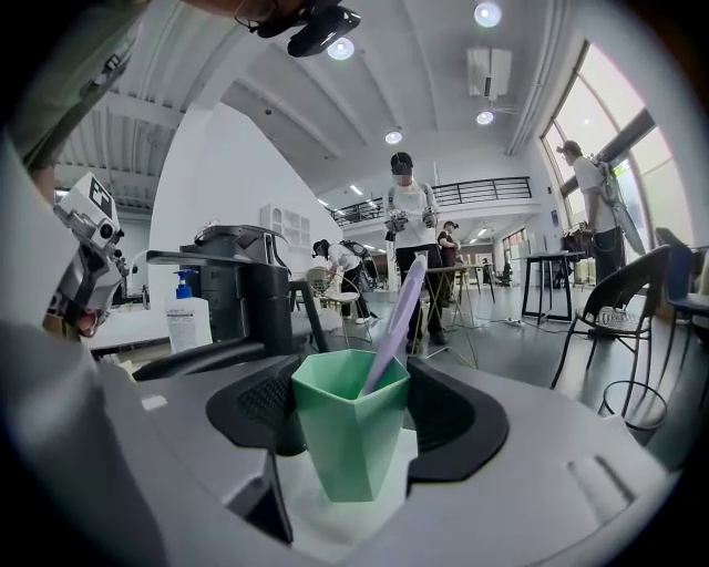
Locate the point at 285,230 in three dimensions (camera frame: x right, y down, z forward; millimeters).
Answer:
(-1195, -841, 2706)

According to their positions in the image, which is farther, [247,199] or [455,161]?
[455,161]

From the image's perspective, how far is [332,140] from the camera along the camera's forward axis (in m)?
4.892

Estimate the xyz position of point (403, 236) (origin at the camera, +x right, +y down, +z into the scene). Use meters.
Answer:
(0.406, -0.363, 1.350)

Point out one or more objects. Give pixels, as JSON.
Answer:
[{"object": "lilac toothbrush", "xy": [399, 325]}]

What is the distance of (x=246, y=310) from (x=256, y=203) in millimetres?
3033

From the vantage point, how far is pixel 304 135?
14.700 feet

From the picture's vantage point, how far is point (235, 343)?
3.83 inches

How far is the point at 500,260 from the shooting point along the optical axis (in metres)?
5.951

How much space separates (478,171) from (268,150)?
6.049 m

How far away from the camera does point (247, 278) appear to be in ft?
0.371

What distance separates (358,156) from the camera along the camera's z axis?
545.2cm

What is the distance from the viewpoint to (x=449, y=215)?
4589mm

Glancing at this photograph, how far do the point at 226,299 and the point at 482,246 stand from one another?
859.8cm

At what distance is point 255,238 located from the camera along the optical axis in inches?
42.62

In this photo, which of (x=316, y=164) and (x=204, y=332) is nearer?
(x=204, y=332)

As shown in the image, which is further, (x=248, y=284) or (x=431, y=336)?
(x=431, y=336)

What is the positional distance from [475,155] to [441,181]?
1.490 metres
